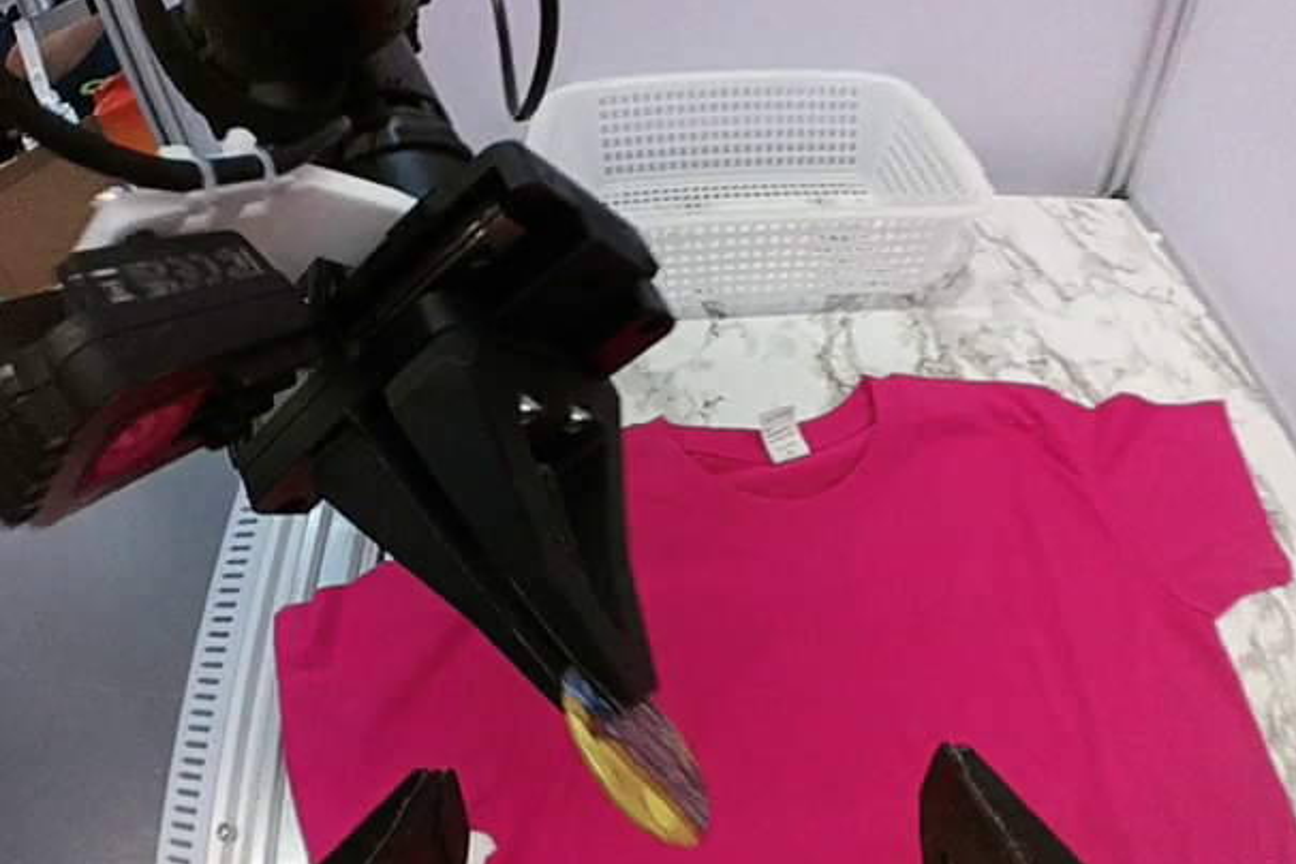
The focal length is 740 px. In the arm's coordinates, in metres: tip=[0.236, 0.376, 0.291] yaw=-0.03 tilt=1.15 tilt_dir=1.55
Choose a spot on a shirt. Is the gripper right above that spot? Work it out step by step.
Shirt: pixel (995, 567)
Where the gripper would land: (678, 843)
Error right in the image ≈ 0.193 m
Error up in the image ≈ 0.182 m
Image right, in the arm's axes = (cos(yaw), sin(yaw)) = (cos(-0.03), sin(-0.03)) = (1.000, -0.030)
Image up, in the arm's axes = (-sin(yaw), cos(yaw)) = (0.030, 1.000)
Move = error right * image right + error up * image up = 0.193 * (1.000, -0.030) + 0.182 * (0.030, 1.000) = (0.198, 0.176) m
Goal = tip + move = (0.236, 0.376) + (0.198, 0.176) = (0.434, 0.552) m
Distance to move = sqrt(0.198^2 + 0.176^2) = 0.265 m
Lined up (within 0.02 m)? 0.265 >= 0.02, so no
